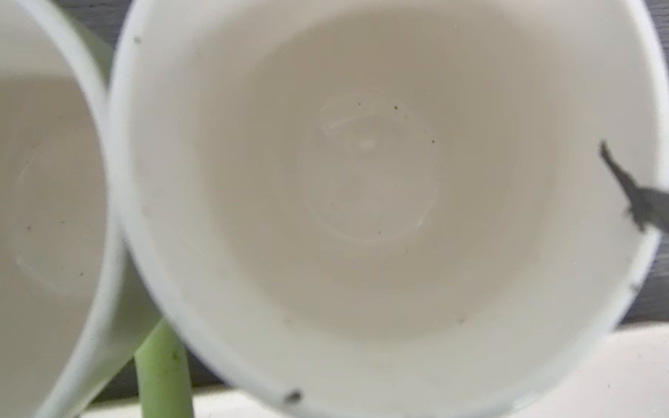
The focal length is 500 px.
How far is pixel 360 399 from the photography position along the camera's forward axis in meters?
0.07

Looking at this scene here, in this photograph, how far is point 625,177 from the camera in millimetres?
73

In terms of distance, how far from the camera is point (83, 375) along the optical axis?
0.253 feet

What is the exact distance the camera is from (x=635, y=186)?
0.233ft

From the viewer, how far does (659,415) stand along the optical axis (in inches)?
7.30

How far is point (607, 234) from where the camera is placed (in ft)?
0.24

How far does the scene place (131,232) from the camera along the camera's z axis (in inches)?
2.69

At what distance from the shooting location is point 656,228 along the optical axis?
0.07m
